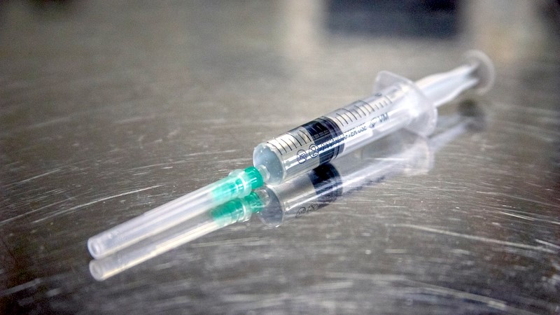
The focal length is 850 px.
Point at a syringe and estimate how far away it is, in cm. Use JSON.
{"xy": [314, 146], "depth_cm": 21.8}
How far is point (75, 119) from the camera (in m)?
0.253
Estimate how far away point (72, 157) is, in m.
0.232
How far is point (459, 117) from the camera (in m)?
0.258
